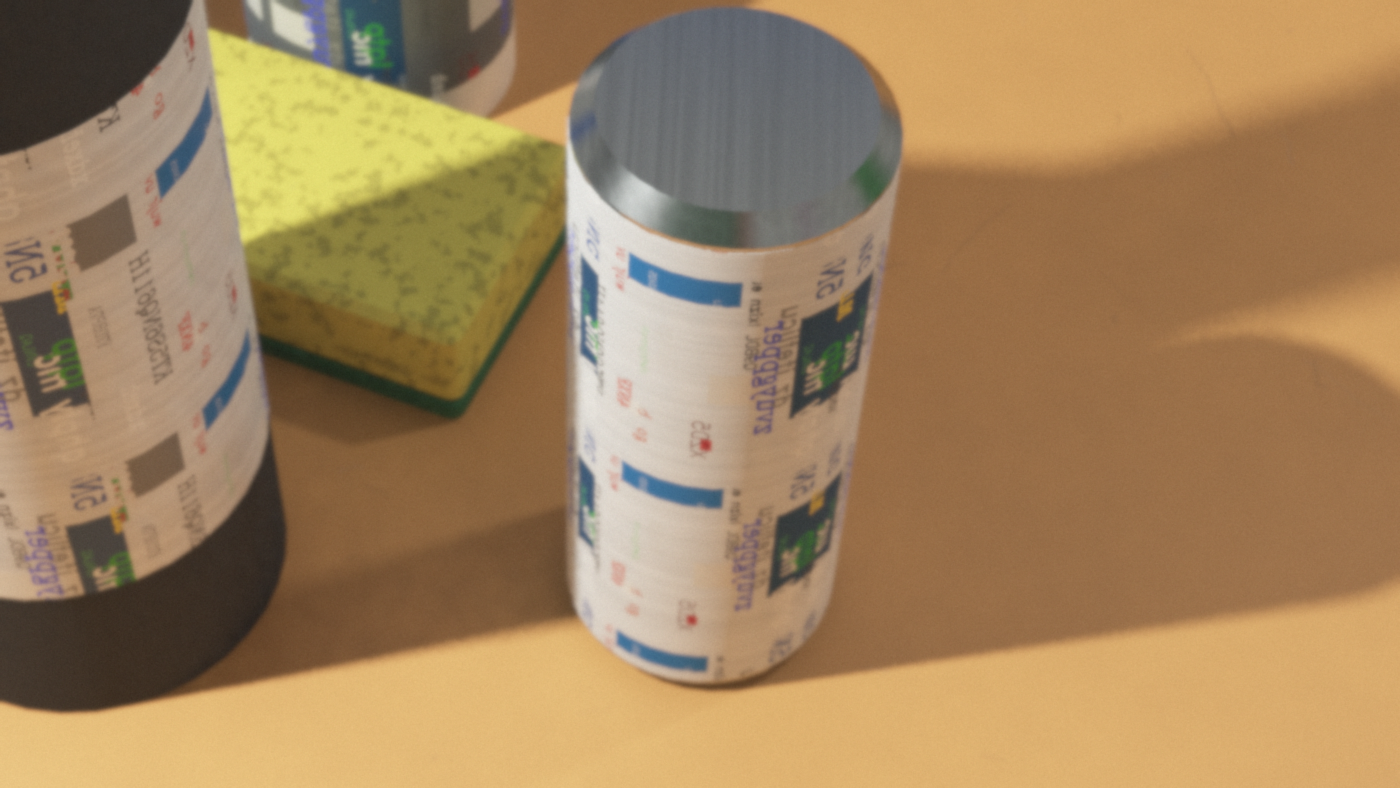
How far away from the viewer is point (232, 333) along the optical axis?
40.7cm

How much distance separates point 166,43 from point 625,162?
7.0cm

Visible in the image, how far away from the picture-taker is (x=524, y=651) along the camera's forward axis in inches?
18.24

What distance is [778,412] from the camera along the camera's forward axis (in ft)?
1.284

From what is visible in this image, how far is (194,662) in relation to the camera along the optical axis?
45.2cm

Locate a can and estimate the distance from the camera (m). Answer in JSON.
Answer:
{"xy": [719, 331], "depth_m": 0.372}

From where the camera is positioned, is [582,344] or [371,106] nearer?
[582,344]

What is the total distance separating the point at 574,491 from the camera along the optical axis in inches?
17.15

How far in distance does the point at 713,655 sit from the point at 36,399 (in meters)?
0.139

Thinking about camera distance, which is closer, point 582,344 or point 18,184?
point 18,184

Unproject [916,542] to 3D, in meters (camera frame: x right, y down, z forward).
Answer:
(0.044, 0.030, 0.484)

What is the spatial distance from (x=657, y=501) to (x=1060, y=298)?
15.0cm

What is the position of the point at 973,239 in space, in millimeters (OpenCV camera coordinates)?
(62, -35, 536)

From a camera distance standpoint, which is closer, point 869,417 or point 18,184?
point 18,184

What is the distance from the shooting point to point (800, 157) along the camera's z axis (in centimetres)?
36.4

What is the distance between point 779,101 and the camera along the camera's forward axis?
0.371m

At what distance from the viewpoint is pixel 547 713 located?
1.493ft

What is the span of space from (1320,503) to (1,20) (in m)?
0.294
